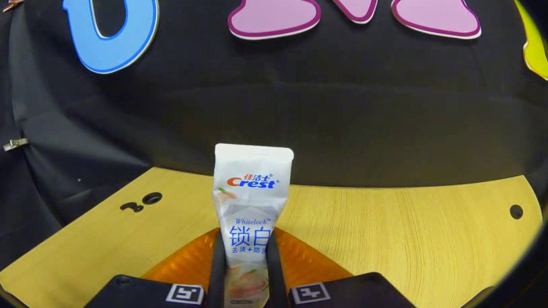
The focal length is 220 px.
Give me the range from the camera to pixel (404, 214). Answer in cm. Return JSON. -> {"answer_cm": 33.4}
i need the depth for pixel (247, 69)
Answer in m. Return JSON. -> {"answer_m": 0.291}
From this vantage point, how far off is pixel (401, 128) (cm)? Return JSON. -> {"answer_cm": 30.7}
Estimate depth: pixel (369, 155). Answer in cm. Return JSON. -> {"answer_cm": 36.2}
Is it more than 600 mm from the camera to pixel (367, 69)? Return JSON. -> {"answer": false}
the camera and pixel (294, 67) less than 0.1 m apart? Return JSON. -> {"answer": false}
